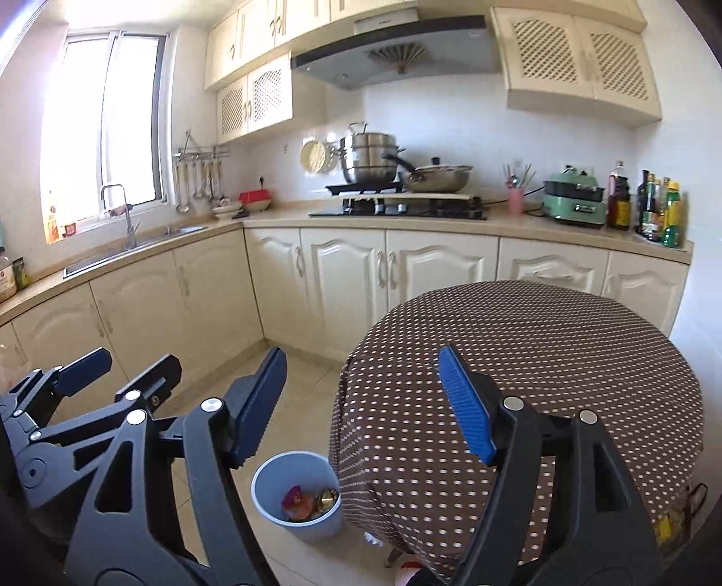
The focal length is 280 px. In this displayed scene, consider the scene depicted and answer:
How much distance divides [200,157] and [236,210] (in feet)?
1.62

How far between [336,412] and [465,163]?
130.4 cm

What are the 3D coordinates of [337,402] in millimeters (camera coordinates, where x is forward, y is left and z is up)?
(438, 44, -212)

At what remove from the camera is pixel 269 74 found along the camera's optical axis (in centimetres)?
129.0

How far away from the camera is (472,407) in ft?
0.26

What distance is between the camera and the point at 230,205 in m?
1.67

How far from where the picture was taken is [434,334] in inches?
16.18

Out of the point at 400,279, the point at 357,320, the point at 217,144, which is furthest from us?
the point at 217,144

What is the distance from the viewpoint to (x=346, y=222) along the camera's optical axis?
1.07 m

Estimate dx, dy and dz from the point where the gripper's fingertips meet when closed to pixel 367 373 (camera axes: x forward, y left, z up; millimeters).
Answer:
(204, -4, -84)

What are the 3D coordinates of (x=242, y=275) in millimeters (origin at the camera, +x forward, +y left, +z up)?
(1431, 661, 10)

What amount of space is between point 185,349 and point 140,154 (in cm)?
131.8

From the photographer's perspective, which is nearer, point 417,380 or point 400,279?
point 417,380

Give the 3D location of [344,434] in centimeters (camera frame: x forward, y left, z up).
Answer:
(28.5, 2.1, -18.1)

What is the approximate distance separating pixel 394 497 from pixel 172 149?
2.02 metres

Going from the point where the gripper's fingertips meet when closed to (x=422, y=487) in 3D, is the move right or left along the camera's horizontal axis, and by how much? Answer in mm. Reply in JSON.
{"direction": "right", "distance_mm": 48}

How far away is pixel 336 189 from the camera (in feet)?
4.04

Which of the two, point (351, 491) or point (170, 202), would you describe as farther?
point (170, 202)

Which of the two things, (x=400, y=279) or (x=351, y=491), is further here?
(x=400, y=279)

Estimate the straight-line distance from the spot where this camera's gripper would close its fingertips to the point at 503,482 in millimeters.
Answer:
90

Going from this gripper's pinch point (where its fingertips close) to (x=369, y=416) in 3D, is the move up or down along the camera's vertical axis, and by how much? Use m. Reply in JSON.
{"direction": "down", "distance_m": 0.109}

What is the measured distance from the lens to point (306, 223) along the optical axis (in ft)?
3.83

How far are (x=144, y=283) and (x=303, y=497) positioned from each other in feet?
3.38

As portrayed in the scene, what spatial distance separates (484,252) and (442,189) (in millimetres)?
343

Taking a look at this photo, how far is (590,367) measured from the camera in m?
0.27

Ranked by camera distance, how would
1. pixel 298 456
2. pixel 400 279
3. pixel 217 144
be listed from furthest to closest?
pixel 217 144 > pixel 400 279 > pixel 298 456

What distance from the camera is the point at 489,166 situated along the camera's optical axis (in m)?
1.23
